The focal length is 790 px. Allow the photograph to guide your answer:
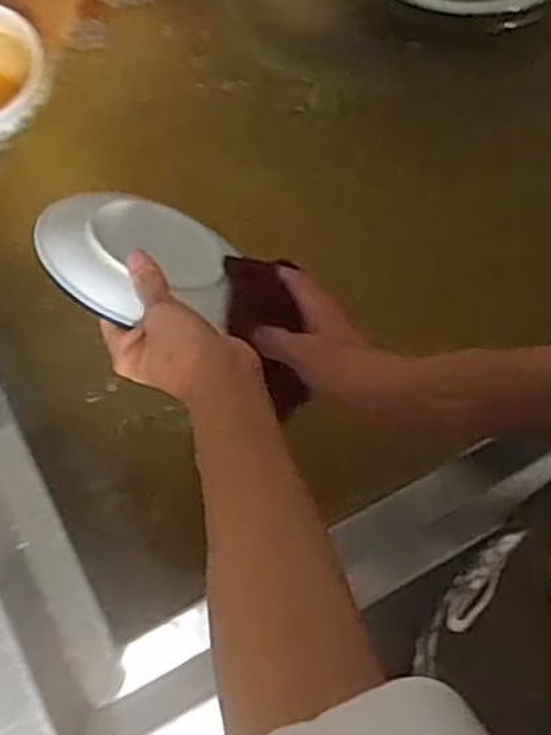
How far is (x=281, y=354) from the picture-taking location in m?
0.49

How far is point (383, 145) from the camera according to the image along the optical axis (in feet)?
2.27

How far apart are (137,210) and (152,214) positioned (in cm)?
1.1

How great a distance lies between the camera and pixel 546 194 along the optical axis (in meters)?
0.69

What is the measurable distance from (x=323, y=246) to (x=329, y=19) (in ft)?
0.68

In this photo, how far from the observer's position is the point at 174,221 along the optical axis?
559 mm

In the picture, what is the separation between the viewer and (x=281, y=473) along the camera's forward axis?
1.329ft

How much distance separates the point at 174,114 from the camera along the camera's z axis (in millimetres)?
675

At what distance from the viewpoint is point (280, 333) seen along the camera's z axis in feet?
1.61

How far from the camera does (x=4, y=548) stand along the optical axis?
1.528ft

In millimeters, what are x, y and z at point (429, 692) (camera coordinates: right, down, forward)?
(46, 98, 250)

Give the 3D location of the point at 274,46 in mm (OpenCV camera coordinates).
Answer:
(-2, -298, 703)

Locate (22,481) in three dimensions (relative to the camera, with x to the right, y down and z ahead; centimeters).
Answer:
(-15.5, 6.7, 48.1)

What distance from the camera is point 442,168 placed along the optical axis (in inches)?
27.25

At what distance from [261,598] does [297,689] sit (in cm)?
4.1
